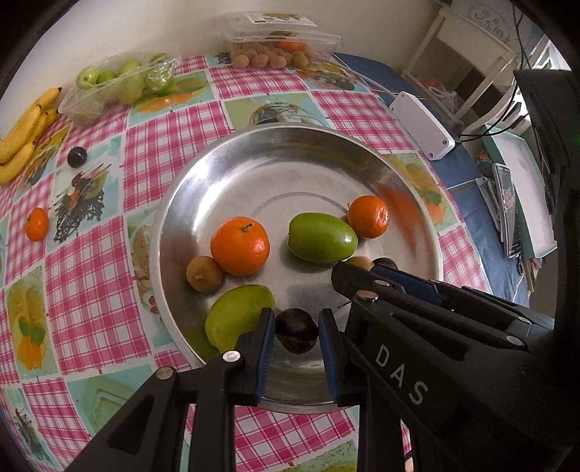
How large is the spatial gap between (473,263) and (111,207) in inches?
16.63

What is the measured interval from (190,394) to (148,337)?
10.5cm

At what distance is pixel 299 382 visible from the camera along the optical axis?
0.138 meters

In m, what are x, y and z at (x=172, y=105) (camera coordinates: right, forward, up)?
(-0.152, 0.201, 0.187)

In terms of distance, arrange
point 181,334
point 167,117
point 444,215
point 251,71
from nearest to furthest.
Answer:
point 181,334 → point 167,117 → point 444,215 → point 251,71

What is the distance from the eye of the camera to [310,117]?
236mm

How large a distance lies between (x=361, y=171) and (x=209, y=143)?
0.519 feet

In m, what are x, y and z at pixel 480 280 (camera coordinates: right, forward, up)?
(0.250, 0.220, -0.033)

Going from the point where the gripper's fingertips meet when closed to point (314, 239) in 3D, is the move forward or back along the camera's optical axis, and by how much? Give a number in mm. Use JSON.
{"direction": "forward", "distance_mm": 23}

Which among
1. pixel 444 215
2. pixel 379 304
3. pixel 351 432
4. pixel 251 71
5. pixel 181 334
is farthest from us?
pixel 251 71

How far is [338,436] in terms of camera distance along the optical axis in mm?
137

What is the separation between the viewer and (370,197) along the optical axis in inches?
6.94

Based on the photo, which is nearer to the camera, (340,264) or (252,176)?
(340,264)

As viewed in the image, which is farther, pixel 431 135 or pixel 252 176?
pixel 431 135

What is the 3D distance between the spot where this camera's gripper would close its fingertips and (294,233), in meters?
0.055

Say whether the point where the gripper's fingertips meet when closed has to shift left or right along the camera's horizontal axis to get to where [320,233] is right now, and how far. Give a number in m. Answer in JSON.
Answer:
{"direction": "right", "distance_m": 0.019}

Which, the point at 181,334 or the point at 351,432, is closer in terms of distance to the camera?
the point at 181,334

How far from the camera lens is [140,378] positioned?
0.405ft

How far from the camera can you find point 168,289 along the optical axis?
12.5 centimetres

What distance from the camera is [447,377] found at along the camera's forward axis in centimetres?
2.9

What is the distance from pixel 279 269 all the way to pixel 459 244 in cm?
23.1

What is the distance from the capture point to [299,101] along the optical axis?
240 mm

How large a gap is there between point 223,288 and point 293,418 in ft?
0.380

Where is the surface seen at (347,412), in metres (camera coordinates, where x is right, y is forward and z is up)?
(0.044, 0.147, -0.130)

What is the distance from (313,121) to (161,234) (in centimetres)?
21.2

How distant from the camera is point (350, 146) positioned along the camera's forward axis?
7.65 inches

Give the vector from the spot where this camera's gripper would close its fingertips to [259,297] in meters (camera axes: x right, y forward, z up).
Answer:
(-0.021, 0.007, 0.008)
